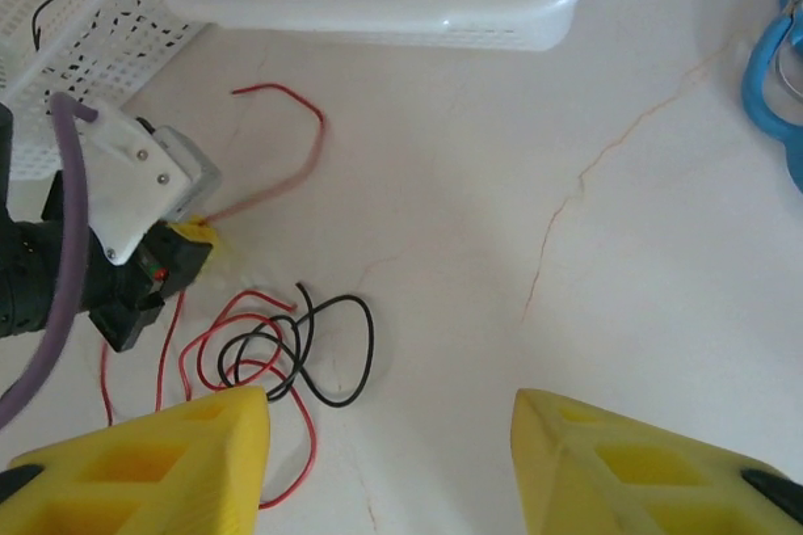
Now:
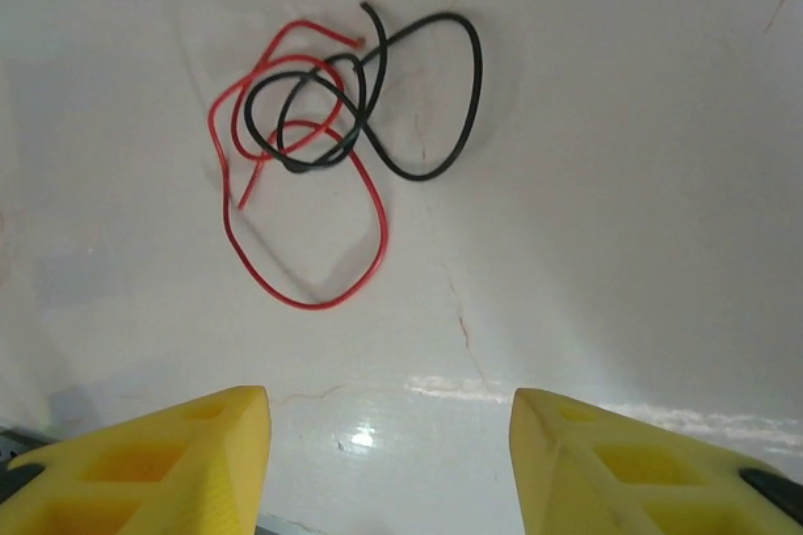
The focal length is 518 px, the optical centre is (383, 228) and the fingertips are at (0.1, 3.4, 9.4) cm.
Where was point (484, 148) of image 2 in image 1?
[379, 384]
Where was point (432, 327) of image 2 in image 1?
[349, 516]
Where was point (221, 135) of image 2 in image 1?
[187, 368]
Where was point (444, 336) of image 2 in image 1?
[357, 523]
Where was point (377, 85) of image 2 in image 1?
[308, 340]
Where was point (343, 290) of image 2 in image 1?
[282, 491]
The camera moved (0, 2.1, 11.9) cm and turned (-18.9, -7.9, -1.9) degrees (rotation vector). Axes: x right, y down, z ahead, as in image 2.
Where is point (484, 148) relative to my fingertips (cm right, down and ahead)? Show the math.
Match in image 1: (379, 384)
Lens distortion: small
With the camera's turn undone = (379, 384) rotated by (18.9, 7.9, 1.9) degrees = (448, 210)
Shift in y = 210 - 148 = 62 px
Pixels from centre = 210 - 228 = -18 px
Depth = (focal length × move down - pixels from centre × move ahead) / shift = (518 × 2.1 - (-18) × 11.9) / 62 = (1087.8 - (-214.2)) / 62 = 1302 / 62 = 21.0 cm
Right of the camera = (x - centre x) × depth / focal length = (484 - 383) × 21.0 / 518 = 4.1 cm
Down from the camera = (y - centre y) × depth / focal length = (148 - 228) × 21.0 / 518 = -3.2 cm
Offset = (right, down, depth) - fingertips = (4.1, -3.2, 21.0) - (0.1, 3.4, 9.4) = (4.0, -6.6, 11.6) cm
Would the fingertips close on that exact spot? no
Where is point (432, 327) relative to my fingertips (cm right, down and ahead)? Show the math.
Match in image 1: (349, 516)
Lens distortion: small, but the point shifts too little to triangulate reliably
Depth by eye ≈ 22.5 cm
Right of the camera = (x - centre x) × depth / focal length = (432 - 383) × 22.5 / 518 = 2.1 cm
Down from the camera = (y - centre y) × depth / focal length = (327 - 228) × 22.5 / 518 = 4.3 cm
Offset = (right, down, depth) - fingertips = (2.1, 4.3, 22.5) - (0.1, 3.4, 9.4) = (2.0, 0.9, 13.1) cm
Would the fingertips close on that exact spot? no
